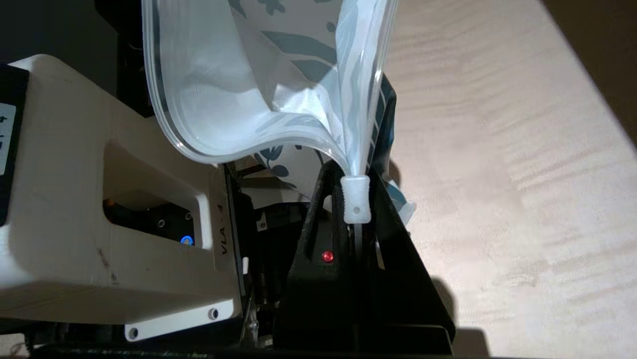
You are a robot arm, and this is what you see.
Q1. What is the depth value of pixel (540, 208), in meters?
A1. 0.217 m.

Q2. Where along the depth axis is pixel (533, 289), counting from the camera, in meters?
A2. 0.203 m.

Q3. How far into the scene is pixel (487, 267), counting from the camera, in meters?
A3. 0.214 m.

Q4. Range to pixel (576, 217), in meters?
A4. 0.210 m.

Q5. Estimate the distance from the camera to pixel (620, 278). [meters]
A5. 0.194 m.

Q6. How long would a straight line from pixel (546, 74) to pixel (487, 267) be, in meters?
A6. 0.156 m.

Q7. What is the distance between the camera and pixel (546, 74), in meters?
A7. 0.247 m.

Q8. Report the depth value at pixel (435, 122). [meters]
A8. 0.256 m.

